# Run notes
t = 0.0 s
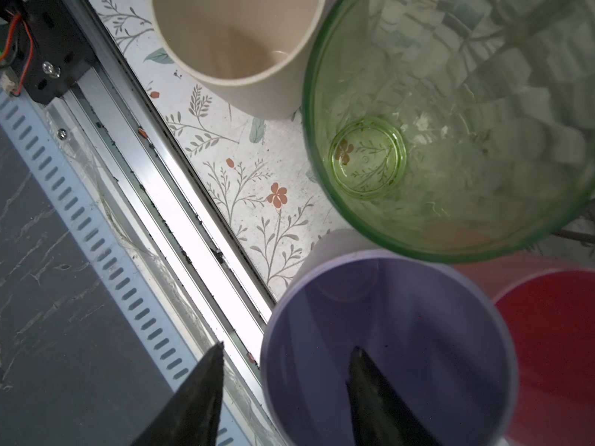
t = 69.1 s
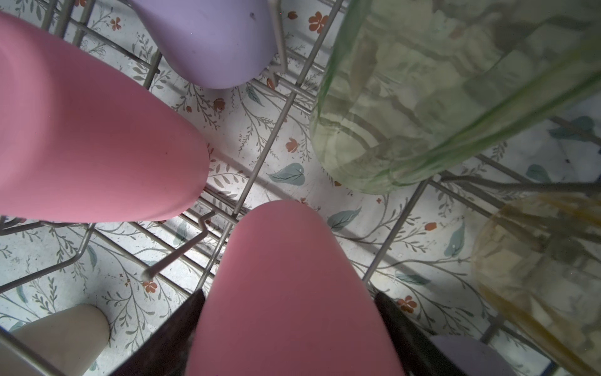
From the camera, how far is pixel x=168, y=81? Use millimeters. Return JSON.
{"answer_mm": 198}
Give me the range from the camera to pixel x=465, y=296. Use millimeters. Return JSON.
{"answer_mm": 177}
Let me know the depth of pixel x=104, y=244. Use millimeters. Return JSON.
{"answer_mm": 219}
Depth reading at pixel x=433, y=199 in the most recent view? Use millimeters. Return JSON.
{"answer_mm": 175}
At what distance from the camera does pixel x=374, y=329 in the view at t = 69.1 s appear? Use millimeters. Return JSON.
{"answer_mm": 68}
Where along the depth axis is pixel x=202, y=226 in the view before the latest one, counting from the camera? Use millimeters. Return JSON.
{"answer_mm": 229}
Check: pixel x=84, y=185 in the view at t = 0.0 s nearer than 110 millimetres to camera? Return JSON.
{"answer": false}
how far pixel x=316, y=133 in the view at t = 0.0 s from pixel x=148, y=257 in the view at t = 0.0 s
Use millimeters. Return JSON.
{"answer_mm": 219}
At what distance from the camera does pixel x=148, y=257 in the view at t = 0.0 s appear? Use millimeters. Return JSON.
{"answer_mm": 230}
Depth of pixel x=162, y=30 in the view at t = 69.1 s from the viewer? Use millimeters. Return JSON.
{"answer_mm": 103}
